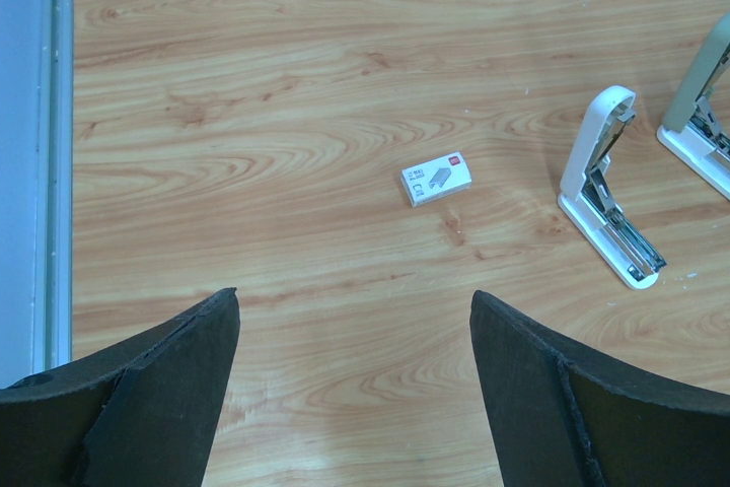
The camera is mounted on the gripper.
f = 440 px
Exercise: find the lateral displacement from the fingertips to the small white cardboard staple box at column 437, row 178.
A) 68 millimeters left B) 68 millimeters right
B
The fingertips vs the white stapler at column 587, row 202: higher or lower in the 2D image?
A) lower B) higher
A
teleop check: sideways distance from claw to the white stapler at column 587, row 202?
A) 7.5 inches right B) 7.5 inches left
A
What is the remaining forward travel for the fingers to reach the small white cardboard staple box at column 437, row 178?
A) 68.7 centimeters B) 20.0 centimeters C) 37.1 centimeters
B
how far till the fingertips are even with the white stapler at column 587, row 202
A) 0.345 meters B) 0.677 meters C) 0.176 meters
C
